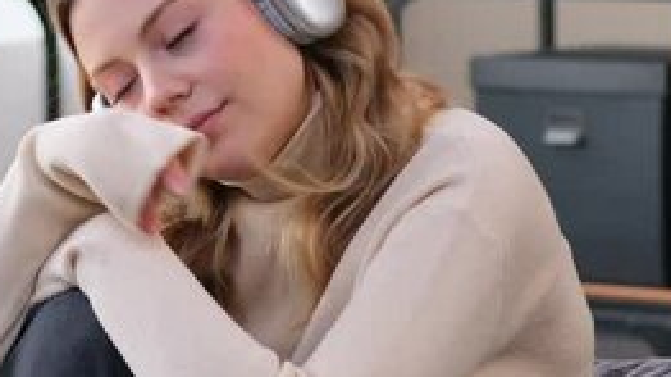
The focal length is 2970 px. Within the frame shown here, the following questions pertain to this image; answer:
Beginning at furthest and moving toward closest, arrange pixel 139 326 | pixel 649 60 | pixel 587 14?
pixel 587 14 > pixel 649 60 > pixel 139 326

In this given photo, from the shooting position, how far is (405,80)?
2.47 metres

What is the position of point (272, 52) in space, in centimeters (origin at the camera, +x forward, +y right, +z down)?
(238, -5, -11)

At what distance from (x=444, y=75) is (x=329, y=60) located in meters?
2.95

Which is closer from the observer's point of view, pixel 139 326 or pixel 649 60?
pixel 139 326

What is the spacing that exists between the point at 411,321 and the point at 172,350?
18cm

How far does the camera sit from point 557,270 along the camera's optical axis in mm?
2364

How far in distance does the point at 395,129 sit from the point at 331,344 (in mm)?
235

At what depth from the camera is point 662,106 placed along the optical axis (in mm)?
4339

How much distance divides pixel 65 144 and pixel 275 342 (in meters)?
0.24

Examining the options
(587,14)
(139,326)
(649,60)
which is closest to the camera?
(139,326)

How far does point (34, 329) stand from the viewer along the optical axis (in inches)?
89.8

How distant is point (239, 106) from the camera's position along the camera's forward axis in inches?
93.1

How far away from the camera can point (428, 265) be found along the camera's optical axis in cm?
224

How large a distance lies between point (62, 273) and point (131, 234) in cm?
7

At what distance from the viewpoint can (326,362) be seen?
2.21 m

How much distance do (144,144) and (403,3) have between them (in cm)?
251

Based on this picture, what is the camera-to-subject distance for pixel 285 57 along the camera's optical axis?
94.0 inches

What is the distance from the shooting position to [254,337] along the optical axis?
2381 millimetres

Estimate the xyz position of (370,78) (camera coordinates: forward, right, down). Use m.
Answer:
(2.42, 0.03, -0.09)

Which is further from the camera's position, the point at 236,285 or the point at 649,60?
the point at 649,60

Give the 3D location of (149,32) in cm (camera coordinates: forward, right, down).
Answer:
(235, -15, -12)

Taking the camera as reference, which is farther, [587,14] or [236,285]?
[587,14]
